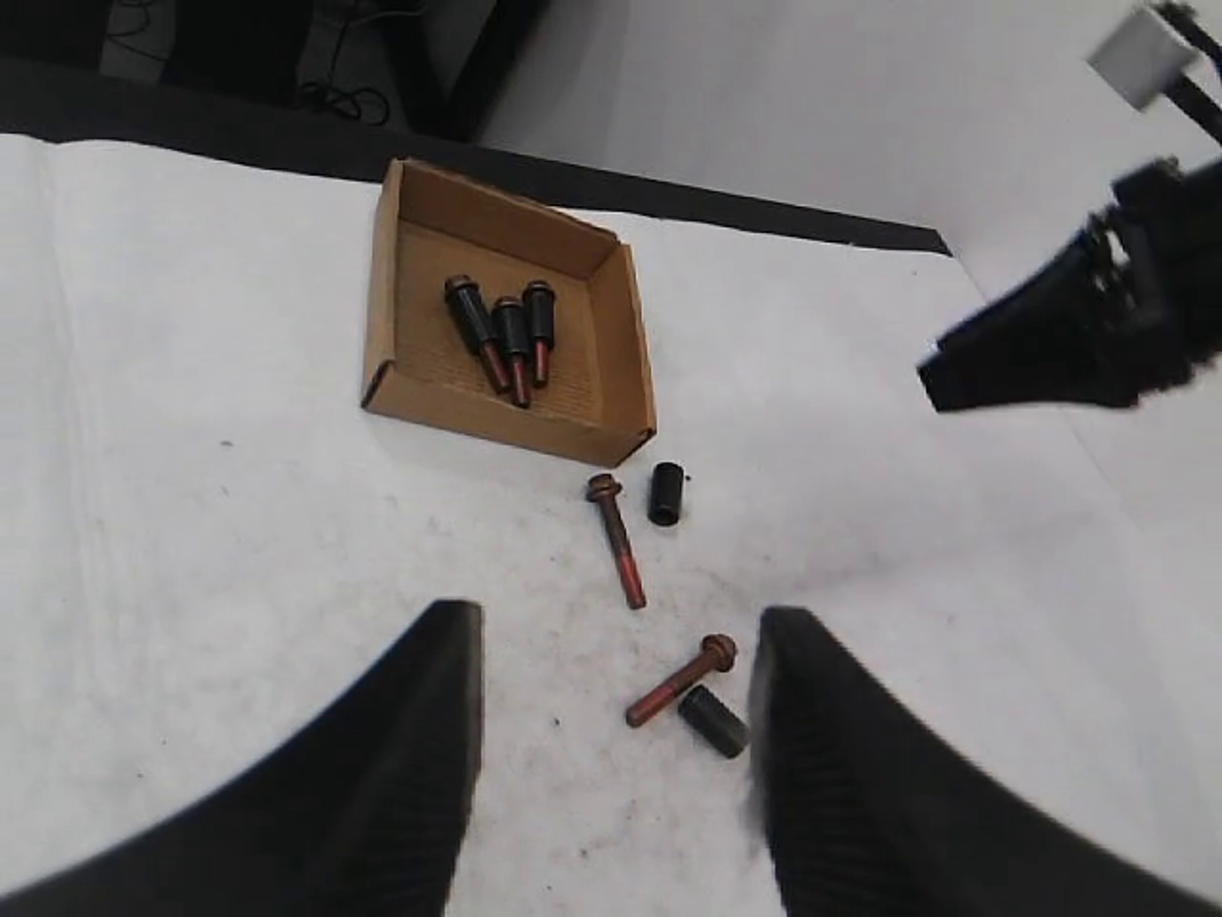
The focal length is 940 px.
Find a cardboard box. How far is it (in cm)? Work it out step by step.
Location: (501, 423)
Opposite edges: (371, 282), (647, 346)
Span in the image = sqrt((647 - 371)^2 + (346 - 282)^2) = 283 px
Real span: about 15.9 cm
Depth = focal length * real span / span in the image = 940 * 15.9 / 283 = 52.8 cm
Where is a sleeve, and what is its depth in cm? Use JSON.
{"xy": [667, 493], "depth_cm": 52.4}
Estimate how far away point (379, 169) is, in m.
0.585
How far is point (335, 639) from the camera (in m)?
0.397
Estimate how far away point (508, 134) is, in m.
1.720
